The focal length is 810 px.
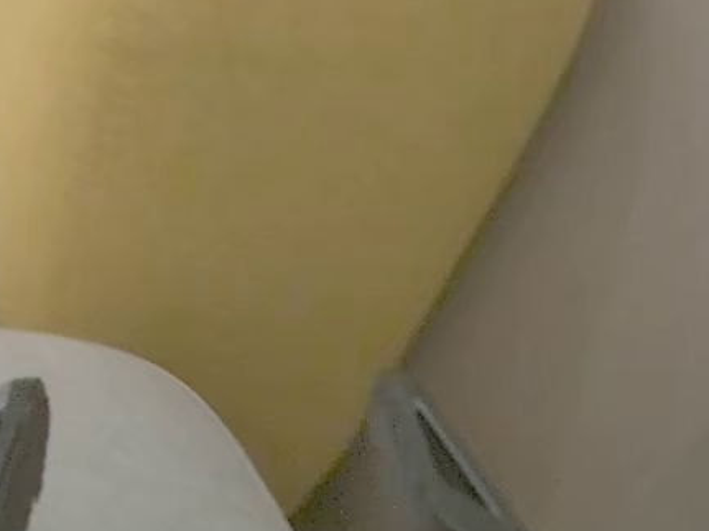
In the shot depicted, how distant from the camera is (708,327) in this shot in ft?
1.439

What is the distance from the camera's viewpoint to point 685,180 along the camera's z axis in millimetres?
457

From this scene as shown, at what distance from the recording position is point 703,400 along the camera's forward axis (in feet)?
1.442

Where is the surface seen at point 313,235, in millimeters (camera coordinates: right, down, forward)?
(-24, -17, 475)

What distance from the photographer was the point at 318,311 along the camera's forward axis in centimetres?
51.2

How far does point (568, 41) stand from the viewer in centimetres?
46.9

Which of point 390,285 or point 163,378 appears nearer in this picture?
point 163,378

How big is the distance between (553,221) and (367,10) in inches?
7.48

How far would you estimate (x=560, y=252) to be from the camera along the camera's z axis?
1.712ft

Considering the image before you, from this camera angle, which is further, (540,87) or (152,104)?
(540,87)

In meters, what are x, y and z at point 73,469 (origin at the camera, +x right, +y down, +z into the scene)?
(-0.115, 0.084, 0.315)

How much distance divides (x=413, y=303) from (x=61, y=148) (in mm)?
244

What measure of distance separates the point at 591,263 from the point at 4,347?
332mm

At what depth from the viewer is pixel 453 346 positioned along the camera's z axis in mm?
590

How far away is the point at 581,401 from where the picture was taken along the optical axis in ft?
1.644

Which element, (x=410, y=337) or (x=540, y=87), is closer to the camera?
(x=540, y=87)

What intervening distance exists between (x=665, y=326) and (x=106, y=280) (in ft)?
0.994

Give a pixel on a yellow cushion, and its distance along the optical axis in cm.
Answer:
(229,7), 38.7 cm
